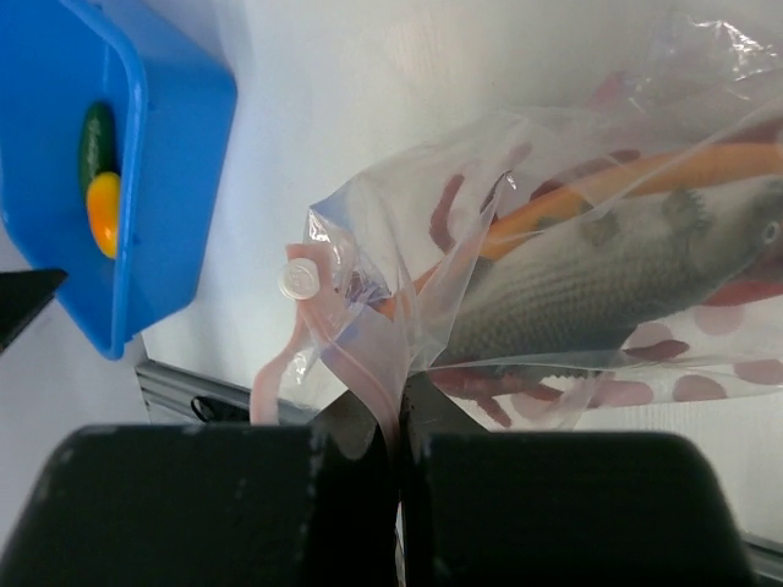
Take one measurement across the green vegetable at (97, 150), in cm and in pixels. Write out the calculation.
Real size: about 4.6 cm
Opposite edges: (78, 150), (115, 150)
Size in the image = 115 - 78 = 37 px
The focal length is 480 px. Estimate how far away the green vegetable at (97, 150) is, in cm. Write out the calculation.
Depth = focal length * real size / size in the image = 480 * 4.6 / 37 = 59.7 cm
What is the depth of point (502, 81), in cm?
35.4
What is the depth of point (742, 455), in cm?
33.0
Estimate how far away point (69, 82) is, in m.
0.604
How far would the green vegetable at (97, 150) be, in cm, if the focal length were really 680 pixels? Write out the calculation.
Depth = focal length * real size / size in the image = 680 * 4.6 / 37 = 84.5 cm
